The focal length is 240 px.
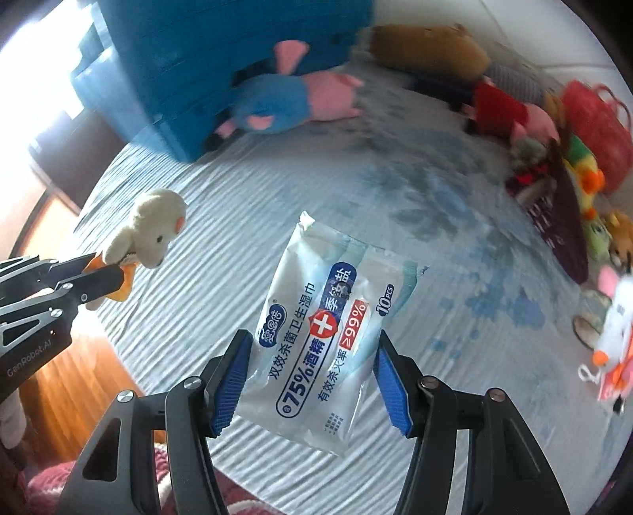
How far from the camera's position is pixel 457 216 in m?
0.238

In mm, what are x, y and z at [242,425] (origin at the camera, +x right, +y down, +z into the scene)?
(-59, 131, 169)

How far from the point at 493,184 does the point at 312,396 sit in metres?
0.349

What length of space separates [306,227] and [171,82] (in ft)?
0.732

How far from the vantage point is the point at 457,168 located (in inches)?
10.62

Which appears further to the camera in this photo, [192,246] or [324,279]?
[192,246]

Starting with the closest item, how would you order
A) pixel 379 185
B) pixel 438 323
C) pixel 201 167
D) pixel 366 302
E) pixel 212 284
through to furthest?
pixel 366 302 < pixel 438 323 < pixel 212 284 < pixel 379 185 < pixel 201 167

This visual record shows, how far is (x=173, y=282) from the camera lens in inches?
8.89

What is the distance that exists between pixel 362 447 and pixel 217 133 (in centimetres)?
39.9

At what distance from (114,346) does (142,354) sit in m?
0.050

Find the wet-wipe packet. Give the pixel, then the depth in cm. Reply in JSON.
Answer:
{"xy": [328, 333], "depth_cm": 10.5}

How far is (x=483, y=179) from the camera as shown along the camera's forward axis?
0.261m

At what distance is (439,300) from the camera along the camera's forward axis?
20.2 cm

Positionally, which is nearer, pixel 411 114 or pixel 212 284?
pixel 212 284

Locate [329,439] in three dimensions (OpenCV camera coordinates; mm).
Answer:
(9, 83, 98)

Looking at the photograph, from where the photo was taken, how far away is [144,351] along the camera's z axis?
19.7 centimetres

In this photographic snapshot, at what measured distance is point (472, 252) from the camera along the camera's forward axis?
219mm

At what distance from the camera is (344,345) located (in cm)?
10.2
